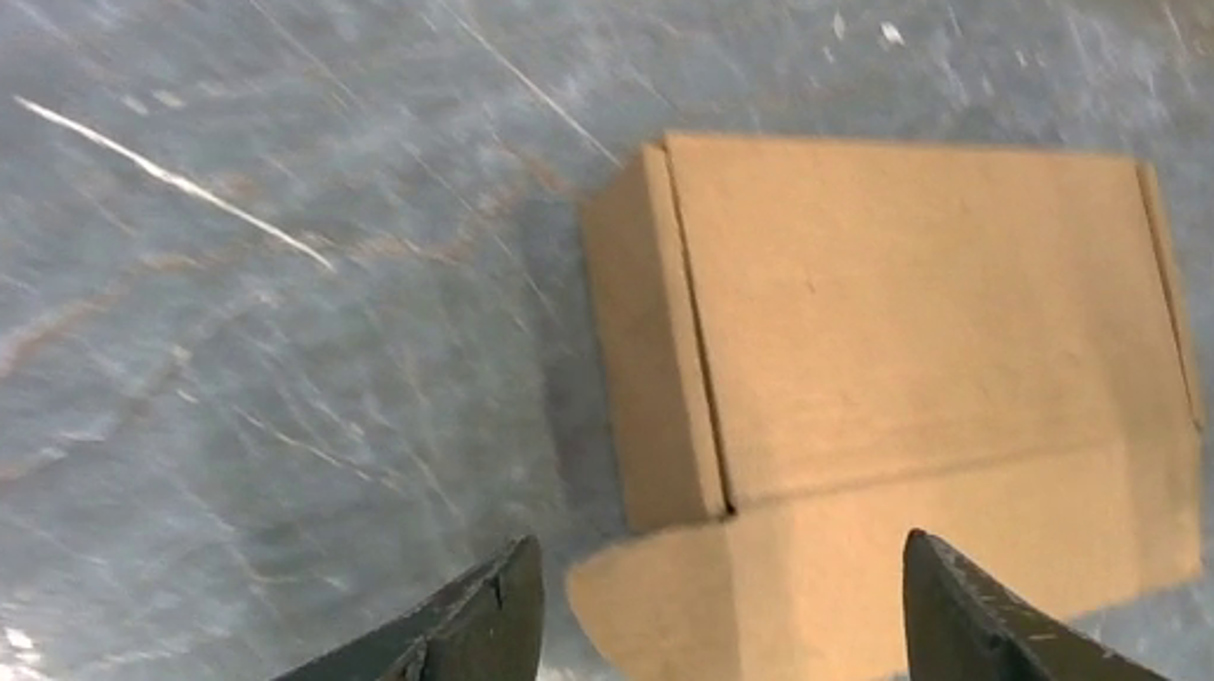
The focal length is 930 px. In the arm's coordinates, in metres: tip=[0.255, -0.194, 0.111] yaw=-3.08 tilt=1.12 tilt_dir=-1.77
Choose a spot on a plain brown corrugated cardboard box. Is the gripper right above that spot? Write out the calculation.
Plain brown corrugated cardboard box: pixel (868, 340)
Spot straight below the gripper: (582, 578)
Gap right in the image ≈ 0.070 m
Gap up in the image ≈ 0.061 m
Image right, in the arm's axes = (cos(yaw), sin(yaw)) = (cos(-3.08), sin(-3.08)) = (-0.998, -0.062)
Image up, in the arm's axes = (-sin(yaw), cos(yaw)) = (0.062, -0.998)
Move = gap right × image right + gap up × image up = 0.070 × (-0.998, -0.062) + 0.061 × (0.062, -0.998) = (-0.066, -0.065) m
Target = tip + move = (0.255, -0.194) + (-0.066, -0.065) = (0.189, -0.259) m
Length of the move = √((-0.066)² + (-0.065)²) = 0.093 m
Lined up (within 0.02 m)? 0.093 ≥ 0.02, so no
